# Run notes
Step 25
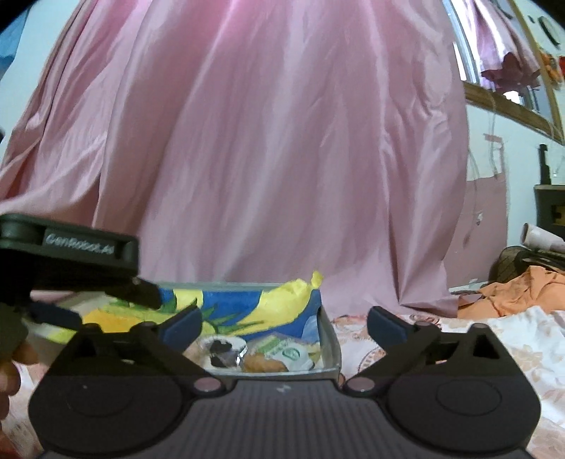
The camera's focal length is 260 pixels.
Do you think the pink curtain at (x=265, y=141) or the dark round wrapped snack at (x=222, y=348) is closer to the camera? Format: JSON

{"answer": "dark round wrapped snack"}

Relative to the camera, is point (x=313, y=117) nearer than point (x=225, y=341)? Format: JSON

{"answer": false}

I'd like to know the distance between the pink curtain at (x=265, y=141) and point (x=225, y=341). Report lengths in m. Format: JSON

{"answer_m": 0.313}

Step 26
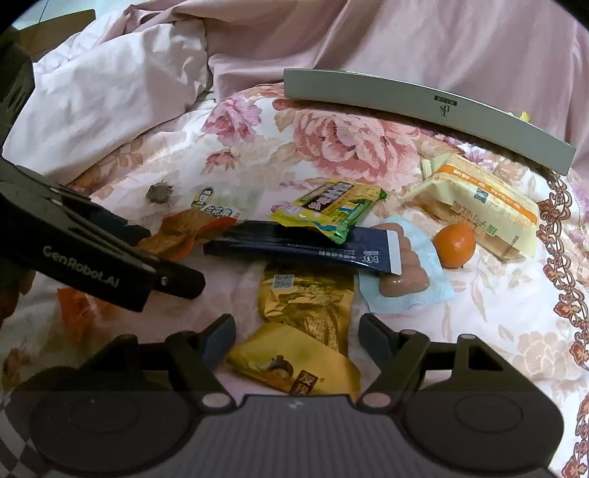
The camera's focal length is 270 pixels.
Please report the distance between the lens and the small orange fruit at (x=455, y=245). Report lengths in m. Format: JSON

{"answer_m": 0.175}

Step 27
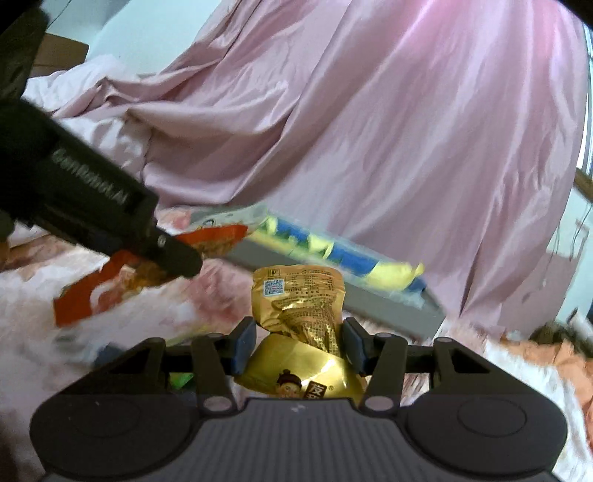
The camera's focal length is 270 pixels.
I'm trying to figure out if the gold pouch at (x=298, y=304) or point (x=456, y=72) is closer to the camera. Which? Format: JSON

{"answer": "gold pouch at (x=298, y=304)"}

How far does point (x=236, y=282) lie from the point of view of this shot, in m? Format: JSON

{"answer_m": 0.340}

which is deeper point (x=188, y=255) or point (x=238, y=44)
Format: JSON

{"answer": "point (x=238, y=44)"}

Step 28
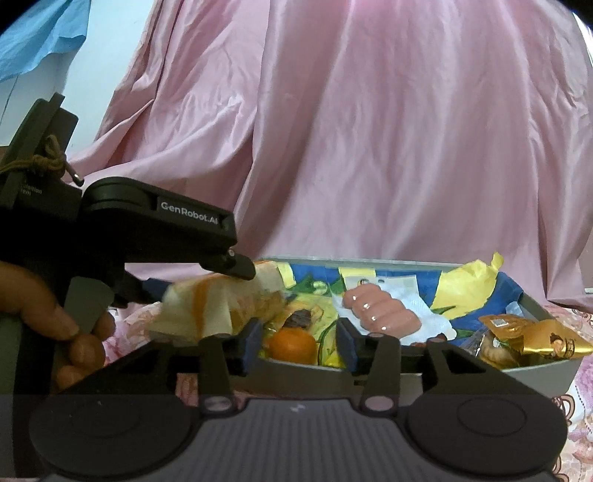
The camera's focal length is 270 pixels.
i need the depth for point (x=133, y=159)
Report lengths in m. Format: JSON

{"answer_m": 0.420}

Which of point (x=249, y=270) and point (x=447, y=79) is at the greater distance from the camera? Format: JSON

{"answer": "point (x=447, y=79)"}

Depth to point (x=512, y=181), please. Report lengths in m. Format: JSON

{"answer_m": 0.376}

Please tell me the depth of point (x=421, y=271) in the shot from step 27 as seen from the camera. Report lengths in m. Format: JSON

{"answer_m": 0.496}

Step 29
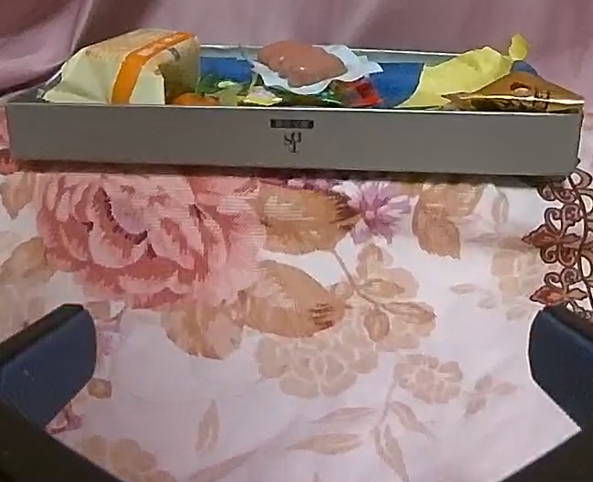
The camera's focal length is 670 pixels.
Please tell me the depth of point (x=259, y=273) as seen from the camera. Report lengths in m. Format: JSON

{"answer_m": 0.386}

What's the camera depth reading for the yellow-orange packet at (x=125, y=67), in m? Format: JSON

{"answer_m": 0.387}

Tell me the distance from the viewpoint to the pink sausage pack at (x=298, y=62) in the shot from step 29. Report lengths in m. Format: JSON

{"answer_m": 0.383}

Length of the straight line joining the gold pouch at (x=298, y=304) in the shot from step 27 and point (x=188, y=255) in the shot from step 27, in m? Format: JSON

{"answer_m": 0.087}

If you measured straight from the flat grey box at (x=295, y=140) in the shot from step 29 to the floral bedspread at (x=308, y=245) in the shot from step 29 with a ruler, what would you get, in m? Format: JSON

{"answer_m": 0.062}

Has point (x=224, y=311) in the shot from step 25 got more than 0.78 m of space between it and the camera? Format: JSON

{"answer": false}

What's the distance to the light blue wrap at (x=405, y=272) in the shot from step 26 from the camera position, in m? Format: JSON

{"answer_m": 0.171}

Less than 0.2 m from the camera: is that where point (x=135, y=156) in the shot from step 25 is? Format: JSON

{"answer": false}

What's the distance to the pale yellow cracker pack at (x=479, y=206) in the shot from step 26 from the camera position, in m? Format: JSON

{"answer_m": 0.182}

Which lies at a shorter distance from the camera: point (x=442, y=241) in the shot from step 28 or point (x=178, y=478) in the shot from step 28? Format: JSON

{"answer": "point (x=178, y=478) in the shot from step 28"}

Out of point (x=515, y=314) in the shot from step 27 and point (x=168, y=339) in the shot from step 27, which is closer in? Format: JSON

{"answer": "point (x=168, y=339) in the shot from step 27"}

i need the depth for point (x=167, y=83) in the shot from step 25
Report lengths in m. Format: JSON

{"answer_m": 0.398}

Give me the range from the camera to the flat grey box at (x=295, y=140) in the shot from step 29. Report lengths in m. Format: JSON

{"answer_m": 0.372}

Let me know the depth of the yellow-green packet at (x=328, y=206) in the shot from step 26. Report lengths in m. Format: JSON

{"answer_m": 0.196}

